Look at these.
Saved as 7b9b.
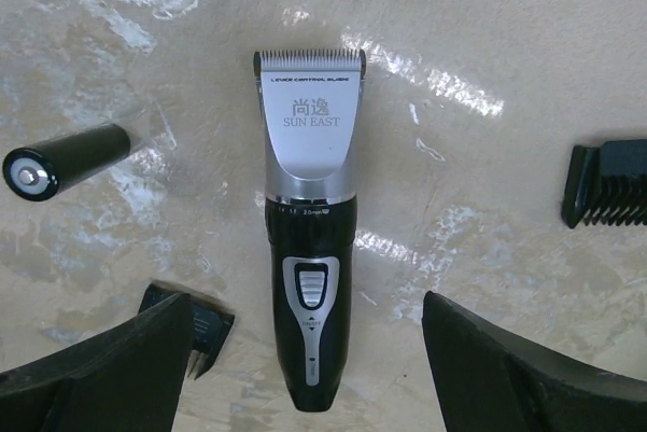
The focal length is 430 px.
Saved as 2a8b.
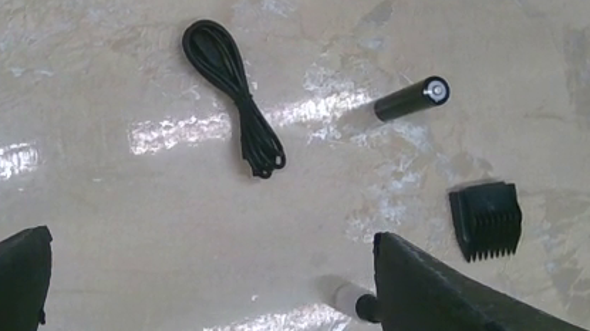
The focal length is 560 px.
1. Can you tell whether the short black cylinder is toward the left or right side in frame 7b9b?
left
